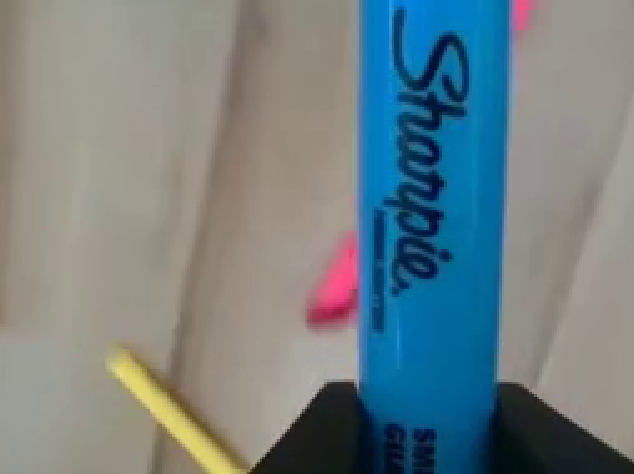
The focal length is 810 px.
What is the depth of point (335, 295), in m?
0.296
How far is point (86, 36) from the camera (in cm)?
27.4
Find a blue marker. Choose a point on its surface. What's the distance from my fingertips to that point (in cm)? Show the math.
Where the fingertips would meet: at (431, 428), depth ≈ 11.0 cm
Blue marker: at (430, 205), depth ≈ 8.8 cm
Ahead = object depth - fingertip depth = 8.8 - 11.0 = -2.2 cm
Right of the fingertips ≈ -0.2 cm
Down from the fingertips ≈ -2.8 cm
Straight-line distance = sqrt(ahead^2 + right^2 + down^2) = sqrt((-2.2)^2 + (-0.2)^2 + (-2.8)^2) = 3.6 cm
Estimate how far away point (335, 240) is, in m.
0.298
